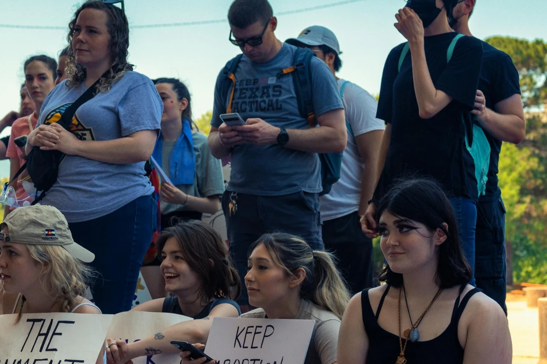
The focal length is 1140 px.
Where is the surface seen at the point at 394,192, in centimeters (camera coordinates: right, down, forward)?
(43, 4, 410)

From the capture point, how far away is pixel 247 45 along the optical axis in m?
5.54

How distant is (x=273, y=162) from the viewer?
5.45m

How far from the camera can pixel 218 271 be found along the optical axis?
5307 millimetres

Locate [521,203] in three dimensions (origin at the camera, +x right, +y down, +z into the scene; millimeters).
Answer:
(9705, 844, 45069)

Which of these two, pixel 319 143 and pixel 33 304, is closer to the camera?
pixel 33 304

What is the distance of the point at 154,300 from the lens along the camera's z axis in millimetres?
5497

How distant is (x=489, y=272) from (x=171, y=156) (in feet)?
8.94

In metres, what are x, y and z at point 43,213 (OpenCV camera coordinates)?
(-0.88, 0.12, 4.32)

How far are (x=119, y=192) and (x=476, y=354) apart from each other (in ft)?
6.42

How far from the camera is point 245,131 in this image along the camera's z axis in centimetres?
536

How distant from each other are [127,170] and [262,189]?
686 millimetres

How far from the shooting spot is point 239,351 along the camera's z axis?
4783 millimetres

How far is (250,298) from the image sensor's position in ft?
15.9

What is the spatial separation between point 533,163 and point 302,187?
134 ft

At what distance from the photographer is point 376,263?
34235 millimetres

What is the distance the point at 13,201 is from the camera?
5.82 m

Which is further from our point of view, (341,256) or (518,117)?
(341,256)

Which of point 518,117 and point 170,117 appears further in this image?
point 170,117

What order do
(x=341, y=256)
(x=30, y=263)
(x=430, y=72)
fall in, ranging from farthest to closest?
(x=341, y=256), (x=430, y=72), (x=30, y=263)

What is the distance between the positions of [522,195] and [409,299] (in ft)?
138

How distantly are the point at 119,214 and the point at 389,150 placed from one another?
122 cm

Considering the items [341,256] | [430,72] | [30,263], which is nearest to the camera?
[30,263]
